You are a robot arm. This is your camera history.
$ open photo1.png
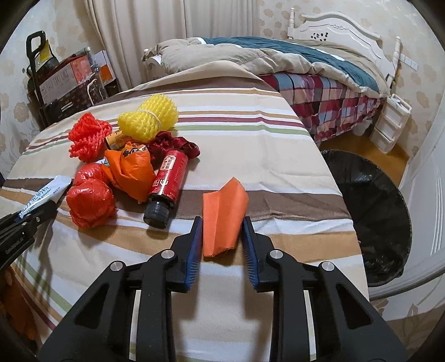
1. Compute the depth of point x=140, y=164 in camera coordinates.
5.0 in
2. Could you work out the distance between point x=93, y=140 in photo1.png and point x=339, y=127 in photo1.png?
42.9 in
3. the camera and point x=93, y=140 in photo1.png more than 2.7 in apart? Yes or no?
Yes
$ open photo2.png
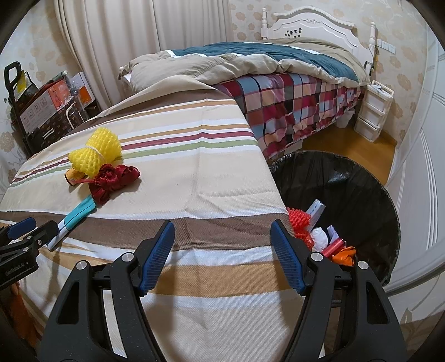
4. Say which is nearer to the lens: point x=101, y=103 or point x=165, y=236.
Point x=165, y=236
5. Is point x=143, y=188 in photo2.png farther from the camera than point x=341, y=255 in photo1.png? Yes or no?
Yes
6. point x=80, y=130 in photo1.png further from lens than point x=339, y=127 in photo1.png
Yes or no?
No
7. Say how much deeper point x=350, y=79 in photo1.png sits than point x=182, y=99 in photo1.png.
10.6 in
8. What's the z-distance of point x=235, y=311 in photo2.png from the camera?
3.4 in
